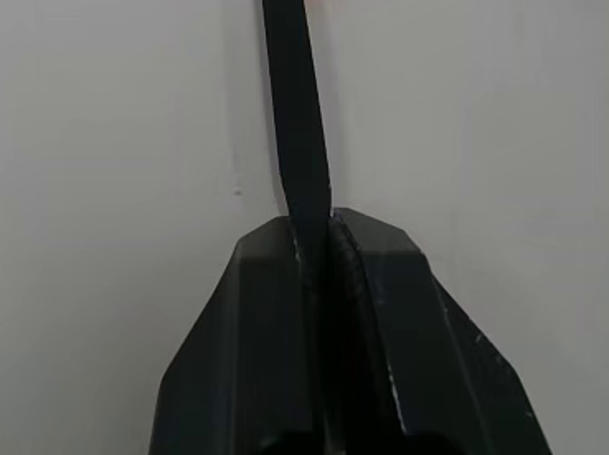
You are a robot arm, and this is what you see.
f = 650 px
the tweezers seen at 291,56 distance from lens: 109 mm
estimated depth of the spot at pixel 192,426: 62 mm
d(the spot at pixel 212,42, the tweezers seen at 291,56): 15 mm
distance from the spot at pixel 385,216 to the spot at pixel 192,426: 52 mm
